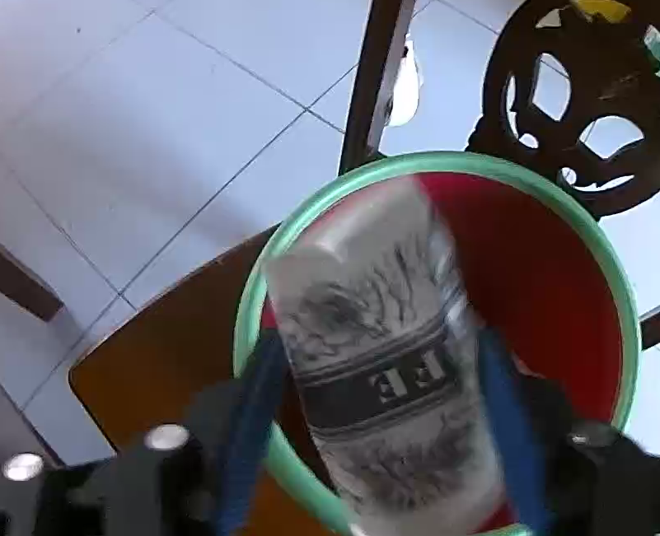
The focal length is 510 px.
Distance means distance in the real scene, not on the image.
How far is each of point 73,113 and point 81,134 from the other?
8.3cm

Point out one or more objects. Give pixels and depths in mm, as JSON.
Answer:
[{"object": "red bucket", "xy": [553, 287], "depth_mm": 346}, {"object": "wooden chair seat", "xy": [157, 353], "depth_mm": 502}, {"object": "blurred paper cup", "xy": [388, 353], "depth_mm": 110}]

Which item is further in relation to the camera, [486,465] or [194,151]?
[194,151]

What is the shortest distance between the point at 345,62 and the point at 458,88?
303 mm

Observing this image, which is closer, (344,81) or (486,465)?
(486,465)

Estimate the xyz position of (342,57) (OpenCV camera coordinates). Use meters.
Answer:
(0.025, -0.545, 1.238)

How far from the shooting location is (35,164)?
1.06 meters

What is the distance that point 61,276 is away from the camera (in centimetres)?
96.0

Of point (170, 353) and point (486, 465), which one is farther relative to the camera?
point (170, 353)

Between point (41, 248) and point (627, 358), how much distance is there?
1.08 m

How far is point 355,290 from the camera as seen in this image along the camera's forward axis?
110 mm

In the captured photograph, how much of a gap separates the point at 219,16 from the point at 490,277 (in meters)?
1.22

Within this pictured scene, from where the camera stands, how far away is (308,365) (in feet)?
0.37

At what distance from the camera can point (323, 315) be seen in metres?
0.11

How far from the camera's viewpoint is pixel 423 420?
0.362 ft

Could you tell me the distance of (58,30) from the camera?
1.24m

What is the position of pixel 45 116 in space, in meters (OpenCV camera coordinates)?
(-0.743, -0.362, 1.117)

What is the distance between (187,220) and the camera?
3.391ft
